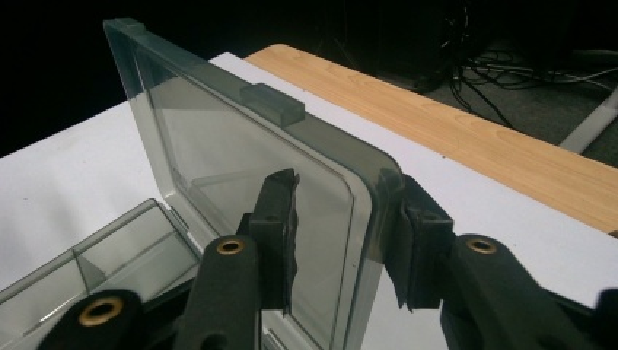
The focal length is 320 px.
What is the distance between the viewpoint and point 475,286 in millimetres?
57

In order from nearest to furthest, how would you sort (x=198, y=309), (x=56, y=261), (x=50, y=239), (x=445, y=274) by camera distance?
(x=198, y=309) → (x=445, y=274) → (x=56, y=261) → (x=50, y=239)

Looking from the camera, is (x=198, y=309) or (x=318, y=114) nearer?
(x=198, y=309)

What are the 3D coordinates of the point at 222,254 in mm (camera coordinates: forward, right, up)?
(65, -18, -16)

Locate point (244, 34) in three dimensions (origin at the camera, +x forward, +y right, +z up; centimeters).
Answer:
(92.1, -18.7, 41.0)

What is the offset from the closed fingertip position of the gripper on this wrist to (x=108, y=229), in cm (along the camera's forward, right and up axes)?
(12.6, -16.0, -3.5)

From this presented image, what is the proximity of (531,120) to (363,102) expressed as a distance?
122.1 centimetres

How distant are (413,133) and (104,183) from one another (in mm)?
341

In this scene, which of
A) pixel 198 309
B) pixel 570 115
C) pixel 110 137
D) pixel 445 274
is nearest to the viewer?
pixel 198 309

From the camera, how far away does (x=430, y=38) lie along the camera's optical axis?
1.344 m

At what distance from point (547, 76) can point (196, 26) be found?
5.019 feet

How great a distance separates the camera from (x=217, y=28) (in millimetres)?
844

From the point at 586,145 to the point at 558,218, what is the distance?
3.980ft

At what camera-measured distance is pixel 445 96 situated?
1463 mm

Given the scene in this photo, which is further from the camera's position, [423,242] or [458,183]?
[458,183]

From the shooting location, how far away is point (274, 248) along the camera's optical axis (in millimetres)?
73

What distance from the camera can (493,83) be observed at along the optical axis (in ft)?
4.874

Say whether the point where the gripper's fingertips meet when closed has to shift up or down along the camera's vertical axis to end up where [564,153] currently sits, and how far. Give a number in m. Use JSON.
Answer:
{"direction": "up", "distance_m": 0.027}

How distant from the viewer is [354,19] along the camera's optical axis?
1351 mm

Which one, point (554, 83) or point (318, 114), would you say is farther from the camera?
point (554, 83)

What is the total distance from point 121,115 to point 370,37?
1.285m

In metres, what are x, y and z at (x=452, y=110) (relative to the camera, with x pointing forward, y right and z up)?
(0.373, 0.170, 0.076)

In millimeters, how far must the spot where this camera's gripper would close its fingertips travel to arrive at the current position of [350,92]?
341

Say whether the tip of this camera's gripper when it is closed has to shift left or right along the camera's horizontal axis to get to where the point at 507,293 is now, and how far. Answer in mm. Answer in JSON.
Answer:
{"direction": "right", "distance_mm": 25}

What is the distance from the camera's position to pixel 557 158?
0.985 feet

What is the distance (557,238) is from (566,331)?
0.228 m

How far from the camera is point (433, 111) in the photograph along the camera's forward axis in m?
0.376
